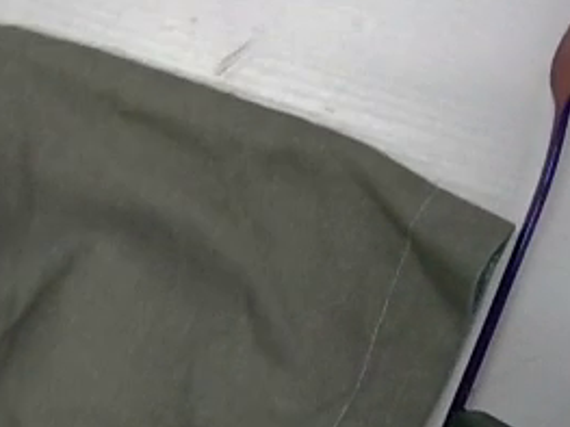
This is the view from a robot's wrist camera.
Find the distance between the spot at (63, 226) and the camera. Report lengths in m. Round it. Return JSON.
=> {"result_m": 0.26}
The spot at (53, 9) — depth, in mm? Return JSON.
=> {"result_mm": 266}
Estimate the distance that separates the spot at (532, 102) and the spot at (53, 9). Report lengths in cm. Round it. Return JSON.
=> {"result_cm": 14}
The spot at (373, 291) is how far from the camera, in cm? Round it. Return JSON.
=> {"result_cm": 25}
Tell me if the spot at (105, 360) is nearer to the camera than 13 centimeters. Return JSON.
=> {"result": false}
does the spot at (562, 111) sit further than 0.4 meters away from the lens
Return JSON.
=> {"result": false}
